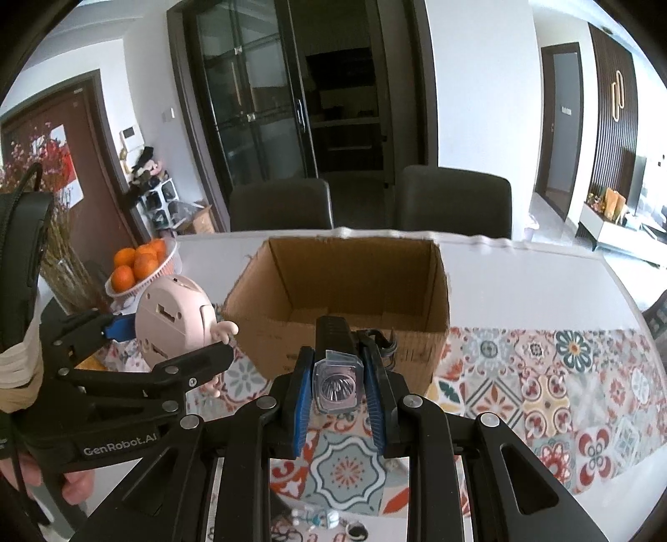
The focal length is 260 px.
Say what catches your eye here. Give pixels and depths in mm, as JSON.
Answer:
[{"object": "black flashlight", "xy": [336, 375], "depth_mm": 101}]

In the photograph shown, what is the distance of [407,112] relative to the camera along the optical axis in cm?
119.2

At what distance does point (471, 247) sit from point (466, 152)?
897mm

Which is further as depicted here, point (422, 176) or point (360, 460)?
point (422, 176)

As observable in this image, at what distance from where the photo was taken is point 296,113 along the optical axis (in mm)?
1224

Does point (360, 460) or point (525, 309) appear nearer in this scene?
point (360, 460)

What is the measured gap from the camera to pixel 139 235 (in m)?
1.618

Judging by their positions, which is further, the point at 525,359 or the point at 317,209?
the point at 317,209

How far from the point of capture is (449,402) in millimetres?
290

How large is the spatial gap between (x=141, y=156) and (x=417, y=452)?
91.67 inches

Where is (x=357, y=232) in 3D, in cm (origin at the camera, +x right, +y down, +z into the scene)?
(5.1, -13.6, 62.9)

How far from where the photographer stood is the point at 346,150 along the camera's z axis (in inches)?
116.85

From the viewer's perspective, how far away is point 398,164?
1438mm

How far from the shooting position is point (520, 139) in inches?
36.65

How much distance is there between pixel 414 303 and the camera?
372 millimetres

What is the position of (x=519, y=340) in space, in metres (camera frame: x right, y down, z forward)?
(0.295, 0.085, 0.334)

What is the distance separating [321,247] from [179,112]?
1.775 m

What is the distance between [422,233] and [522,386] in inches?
16.42
